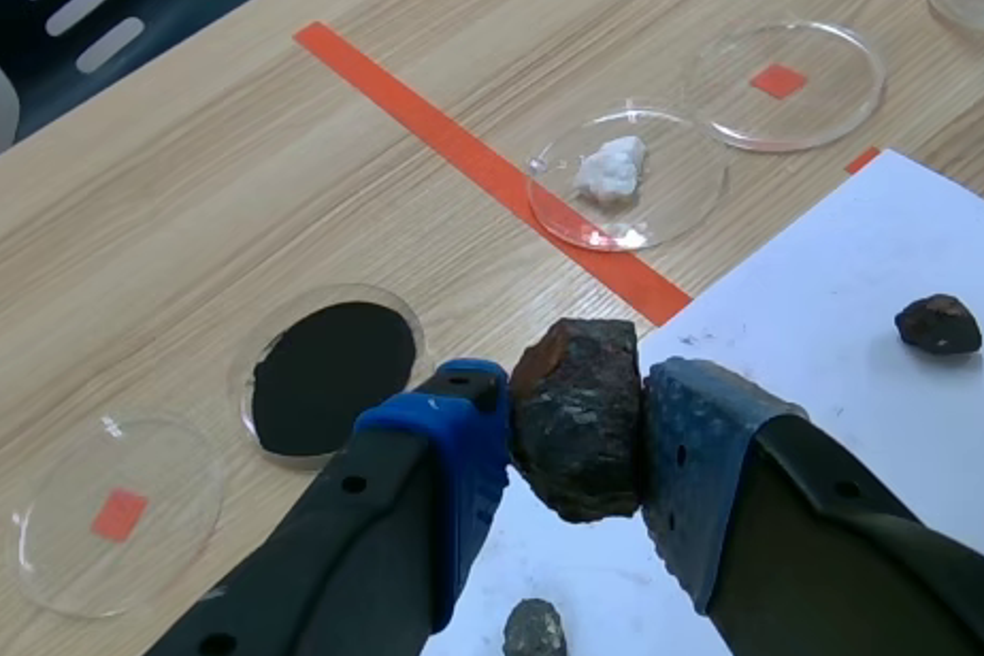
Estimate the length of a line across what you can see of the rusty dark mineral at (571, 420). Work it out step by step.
Real size ≈ 2.2 cm
Endpoints: (512, 420), (640, 420)
Size in the image = 640 - 512 = 128 px
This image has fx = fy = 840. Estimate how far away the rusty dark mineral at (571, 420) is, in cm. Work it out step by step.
Depth = focal length × real size / size in the image = 840 × 2.2 / 128 = 14.4 cm
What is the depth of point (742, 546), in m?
0.115
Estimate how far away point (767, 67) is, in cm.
40.7
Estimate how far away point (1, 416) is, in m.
0.388
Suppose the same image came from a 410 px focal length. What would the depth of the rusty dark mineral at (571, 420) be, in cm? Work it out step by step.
Depth = focal length × real size / size in the image = 410 × 2.2 / 128 = 7.0 cm
